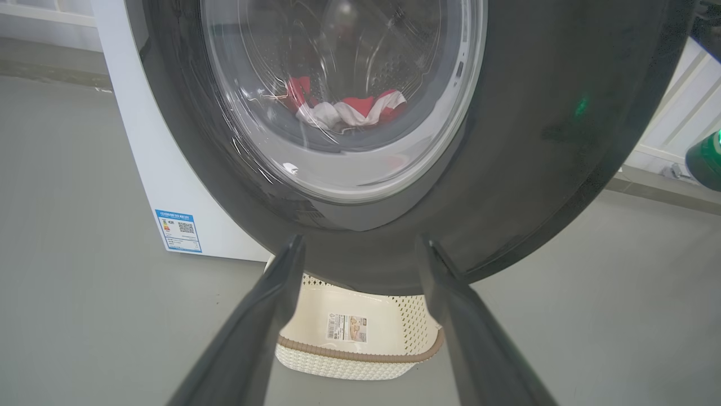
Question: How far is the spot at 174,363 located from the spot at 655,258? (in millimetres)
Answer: 1595 mm

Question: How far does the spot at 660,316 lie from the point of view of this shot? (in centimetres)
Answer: 78.3 cm

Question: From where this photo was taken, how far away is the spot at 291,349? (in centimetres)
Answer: 36.5 cm

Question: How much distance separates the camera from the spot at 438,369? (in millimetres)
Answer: 535 mm

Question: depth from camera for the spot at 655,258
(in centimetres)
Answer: 103.2 cm

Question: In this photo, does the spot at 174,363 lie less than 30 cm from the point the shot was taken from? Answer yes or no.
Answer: no

